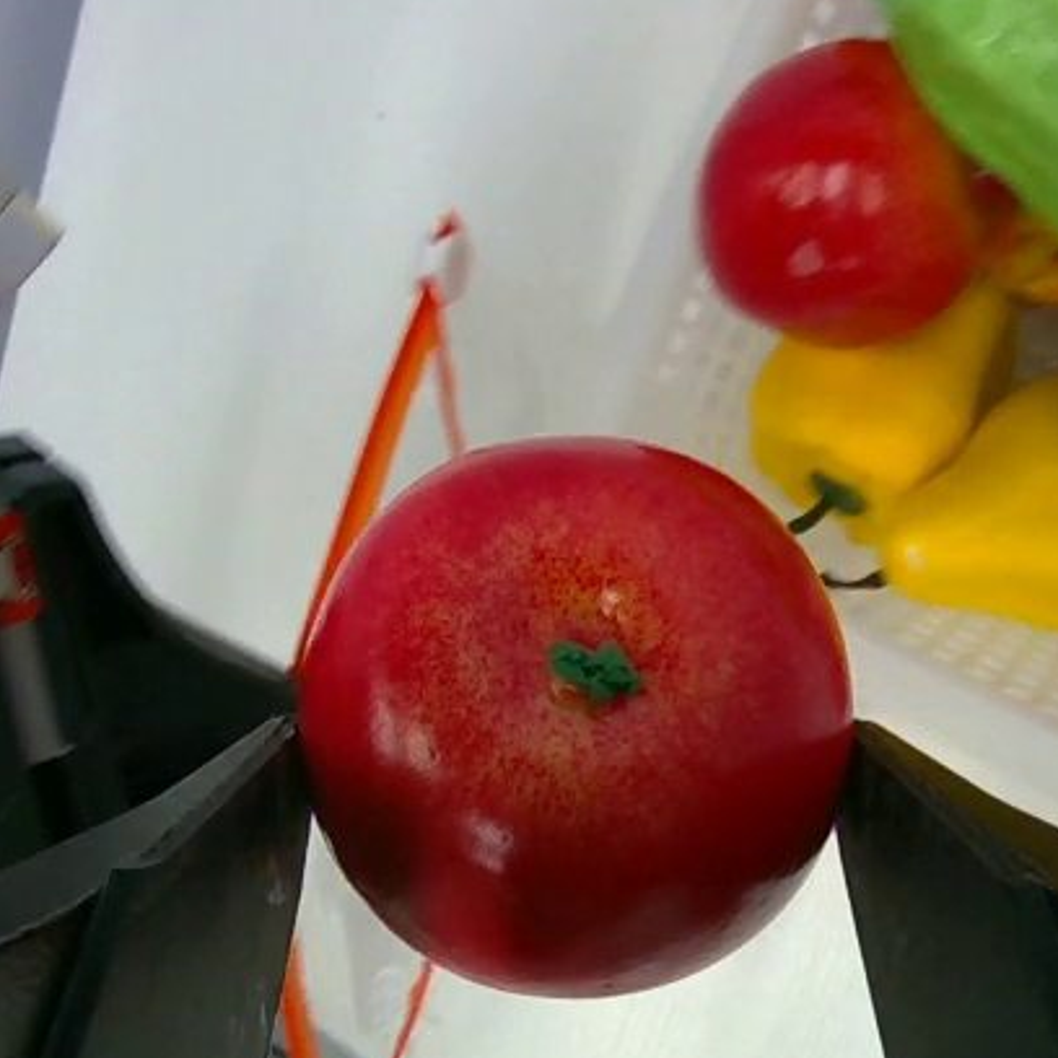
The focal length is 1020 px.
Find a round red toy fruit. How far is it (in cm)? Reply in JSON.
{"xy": [576, 717], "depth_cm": 11.2}
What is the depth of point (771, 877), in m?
0.123
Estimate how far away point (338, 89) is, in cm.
49.2
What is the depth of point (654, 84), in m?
0.414
